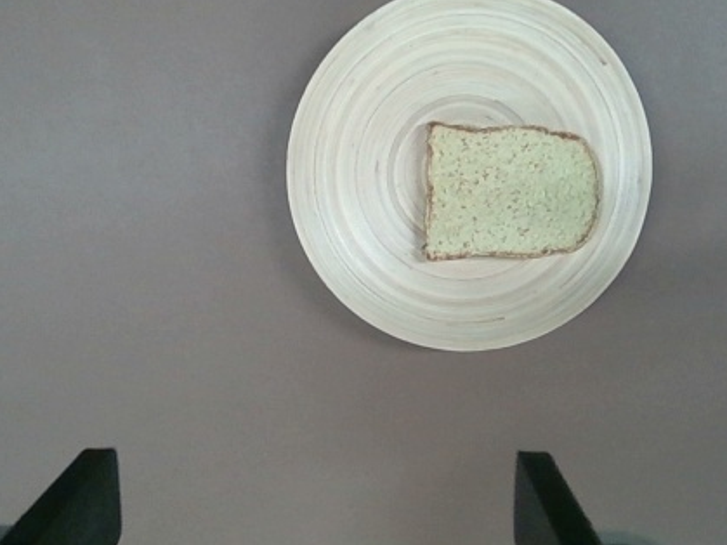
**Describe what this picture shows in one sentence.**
A slice of bread lies on a pale round plate on a plain grey surface, with two dark gripper fingers visible at the bottom edge.

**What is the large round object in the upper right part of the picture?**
It is a pale, round plate with a ringed, wood-like pattern.

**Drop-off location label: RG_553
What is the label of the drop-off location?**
RG_553

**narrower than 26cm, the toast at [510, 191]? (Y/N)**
Y

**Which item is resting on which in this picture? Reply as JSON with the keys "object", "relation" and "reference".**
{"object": "slice of bread", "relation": "on", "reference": "plate"}

